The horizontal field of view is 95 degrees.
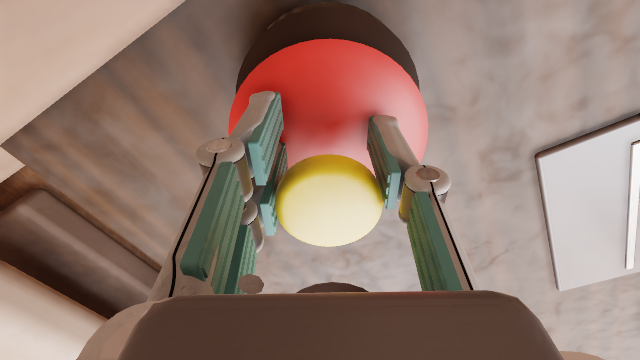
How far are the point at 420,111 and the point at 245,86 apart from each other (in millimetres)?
87

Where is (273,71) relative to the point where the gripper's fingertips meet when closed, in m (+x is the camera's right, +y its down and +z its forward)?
(-0.024, -0.037, 0.003)

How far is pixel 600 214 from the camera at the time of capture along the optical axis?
283 mm

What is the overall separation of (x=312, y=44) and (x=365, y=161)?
0.206 feet

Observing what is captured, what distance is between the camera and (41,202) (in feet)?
4.043

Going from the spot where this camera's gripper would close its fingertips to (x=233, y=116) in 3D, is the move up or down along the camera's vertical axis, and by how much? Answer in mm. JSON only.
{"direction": "up", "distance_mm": 20}

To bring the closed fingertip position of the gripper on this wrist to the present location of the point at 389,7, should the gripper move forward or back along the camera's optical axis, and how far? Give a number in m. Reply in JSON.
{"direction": "forward", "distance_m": 0.060}

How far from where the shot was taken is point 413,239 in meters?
0.094

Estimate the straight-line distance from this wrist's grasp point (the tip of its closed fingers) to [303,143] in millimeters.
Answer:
22

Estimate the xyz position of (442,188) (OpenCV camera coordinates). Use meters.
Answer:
(0.039, 0.003, 0.093)

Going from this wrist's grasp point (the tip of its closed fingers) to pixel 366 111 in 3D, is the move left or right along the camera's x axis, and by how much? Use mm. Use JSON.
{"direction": "right", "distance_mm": 19}

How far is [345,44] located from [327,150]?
0.050 metres

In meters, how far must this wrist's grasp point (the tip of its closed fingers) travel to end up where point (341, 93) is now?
0.029

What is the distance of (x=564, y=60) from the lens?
0.210 m

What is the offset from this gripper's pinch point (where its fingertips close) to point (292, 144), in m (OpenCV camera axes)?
(-0.017, -0.006, 0.018)

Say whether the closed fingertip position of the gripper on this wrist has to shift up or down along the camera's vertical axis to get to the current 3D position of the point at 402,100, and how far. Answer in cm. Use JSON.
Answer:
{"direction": "up", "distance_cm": 2.6}

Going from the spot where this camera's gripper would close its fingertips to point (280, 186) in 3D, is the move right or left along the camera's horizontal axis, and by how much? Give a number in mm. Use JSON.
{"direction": "left", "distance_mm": 18}

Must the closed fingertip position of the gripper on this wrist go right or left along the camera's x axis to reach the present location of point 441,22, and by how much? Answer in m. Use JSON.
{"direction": "right", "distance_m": 0.078}

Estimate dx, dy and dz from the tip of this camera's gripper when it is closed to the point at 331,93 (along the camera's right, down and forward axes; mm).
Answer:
(2, -28, 5)

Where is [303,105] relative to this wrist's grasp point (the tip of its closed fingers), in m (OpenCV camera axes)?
(-0.011, -0.023, 0.008)
